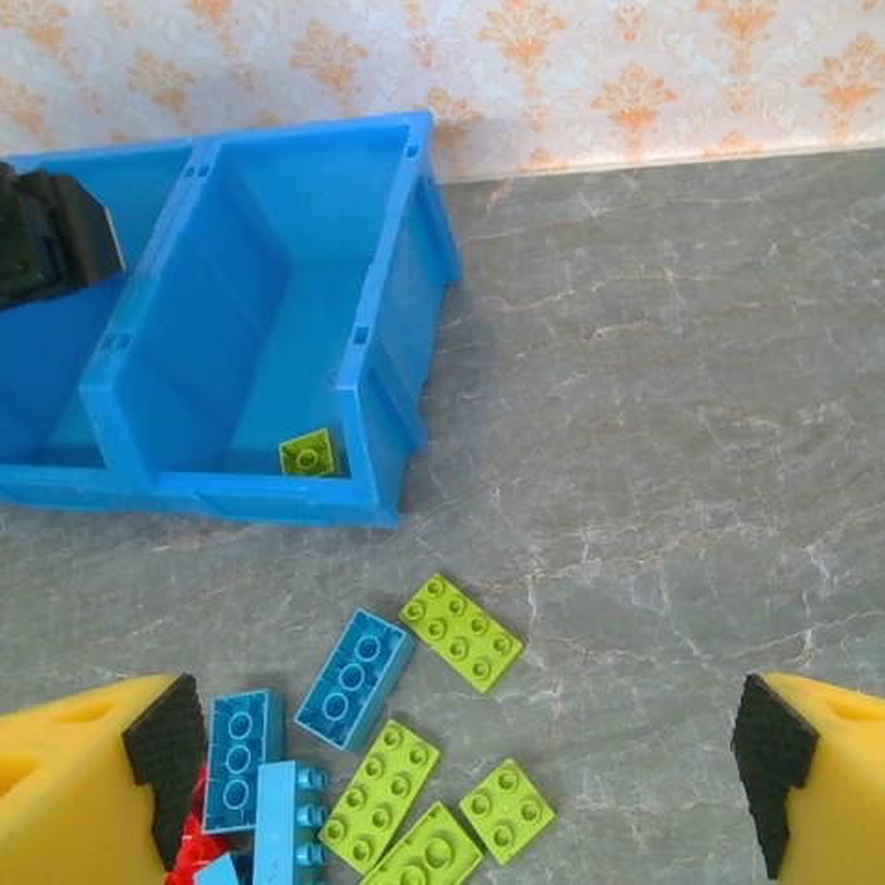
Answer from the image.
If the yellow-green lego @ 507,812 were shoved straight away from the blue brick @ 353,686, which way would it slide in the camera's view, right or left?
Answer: right
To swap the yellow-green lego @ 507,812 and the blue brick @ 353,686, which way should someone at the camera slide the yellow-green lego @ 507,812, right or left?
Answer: left
